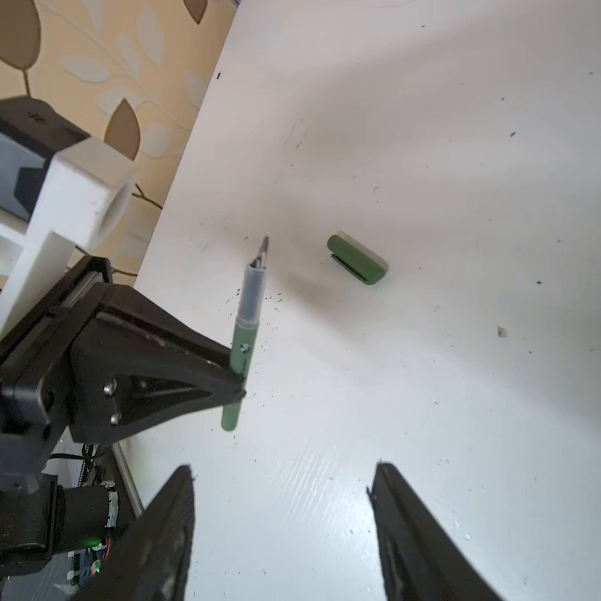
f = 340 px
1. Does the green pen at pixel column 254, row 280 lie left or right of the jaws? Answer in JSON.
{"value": "left"}
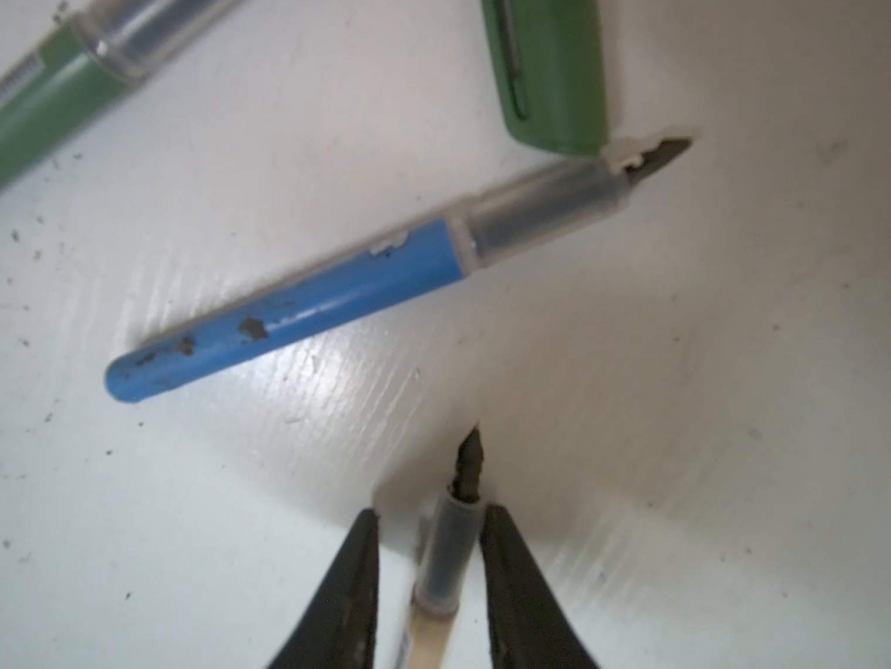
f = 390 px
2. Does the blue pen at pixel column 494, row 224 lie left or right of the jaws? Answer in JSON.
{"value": "right"}
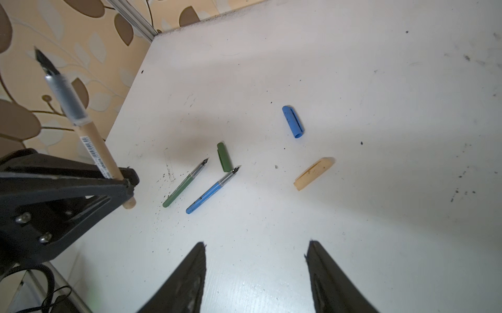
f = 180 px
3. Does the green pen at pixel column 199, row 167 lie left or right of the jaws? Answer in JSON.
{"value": "left"}
